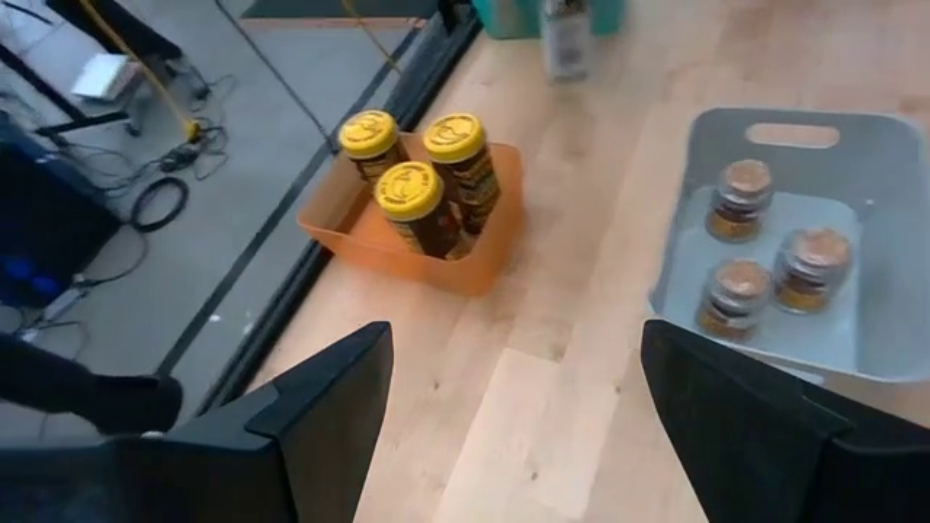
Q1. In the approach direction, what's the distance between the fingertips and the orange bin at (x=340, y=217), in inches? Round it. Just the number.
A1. 14

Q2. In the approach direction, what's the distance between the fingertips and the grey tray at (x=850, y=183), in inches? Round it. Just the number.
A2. 10

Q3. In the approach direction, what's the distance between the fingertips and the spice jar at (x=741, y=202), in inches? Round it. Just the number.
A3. 9

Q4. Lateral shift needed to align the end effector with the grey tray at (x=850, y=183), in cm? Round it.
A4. right: 28

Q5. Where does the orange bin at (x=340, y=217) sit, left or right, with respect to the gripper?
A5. left

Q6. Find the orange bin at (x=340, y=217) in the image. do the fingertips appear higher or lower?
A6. Lower

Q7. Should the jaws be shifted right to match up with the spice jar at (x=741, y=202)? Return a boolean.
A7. True

